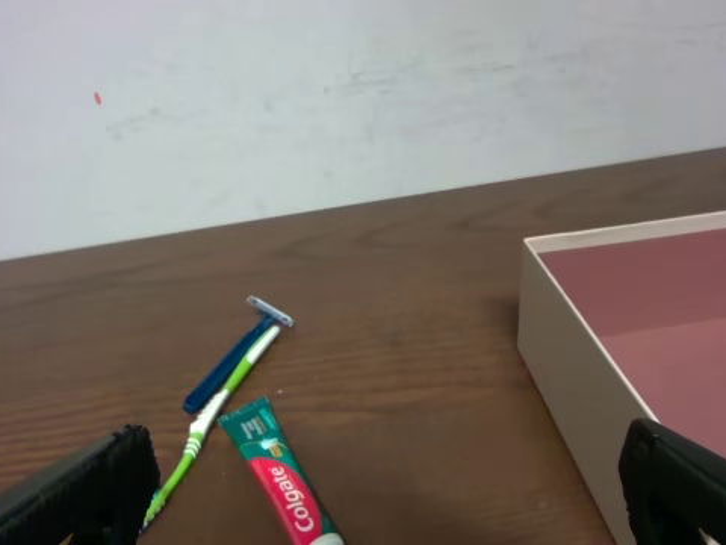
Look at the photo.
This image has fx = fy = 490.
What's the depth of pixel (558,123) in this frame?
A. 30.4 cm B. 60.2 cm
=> B.
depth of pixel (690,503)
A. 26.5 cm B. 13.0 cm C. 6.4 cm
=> C.
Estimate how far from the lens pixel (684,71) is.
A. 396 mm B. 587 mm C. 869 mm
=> B.
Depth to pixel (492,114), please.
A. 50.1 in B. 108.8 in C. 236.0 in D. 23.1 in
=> D.
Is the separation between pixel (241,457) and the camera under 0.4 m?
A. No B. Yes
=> B.
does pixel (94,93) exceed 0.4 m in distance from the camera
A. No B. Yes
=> B.
